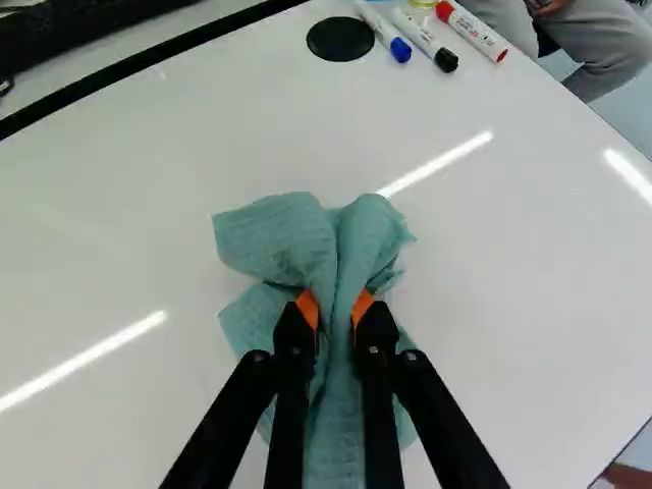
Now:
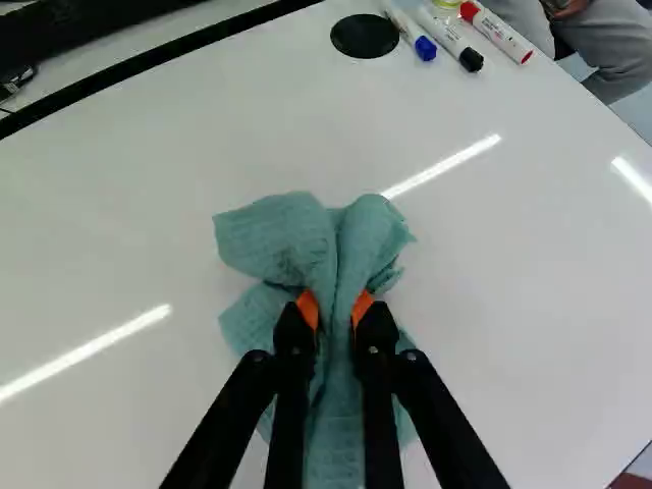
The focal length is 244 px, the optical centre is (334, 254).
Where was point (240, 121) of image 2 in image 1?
[216, 127]
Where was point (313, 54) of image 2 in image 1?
[289, 58]
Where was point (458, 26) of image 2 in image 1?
[434, 27]
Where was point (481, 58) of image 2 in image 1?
[456, 58]
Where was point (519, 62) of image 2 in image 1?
[494, 61]
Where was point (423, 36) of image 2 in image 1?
[398, 37]
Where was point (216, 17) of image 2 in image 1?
[192, 24]
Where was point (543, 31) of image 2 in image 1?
[525, 27]
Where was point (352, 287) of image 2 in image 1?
moved
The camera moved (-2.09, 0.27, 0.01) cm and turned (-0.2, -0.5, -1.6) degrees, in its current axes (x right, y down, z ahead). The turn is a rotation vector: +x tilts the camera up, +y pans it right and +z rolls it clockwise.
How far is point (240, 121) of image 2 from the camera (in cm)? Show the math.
Match in image 1: (216, 127)
Lens distortion: small
With the camera's turn undone = (216, 127) rotated by (0.2, 0.5, 1.6) degrees = (222, 123)
Disparity in x = 222 - 240 = -18 px
Pixels from centre = 222 - 334 = -112 px
Depth = (focal length * move right - pixels from centre * move ahead) / disparity = (244 * (-2.09) - (-112) * 0.01) / (-18) = (-509.96 - (-1.12)) / (-18) = -508.84 / (-18) = 28.3 cm
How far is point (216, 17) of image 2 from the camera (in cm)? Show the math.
Match in image 1: (192, 24)
Lens distortion: too large to triangulate
Estimated depth ~ 32.9 cm
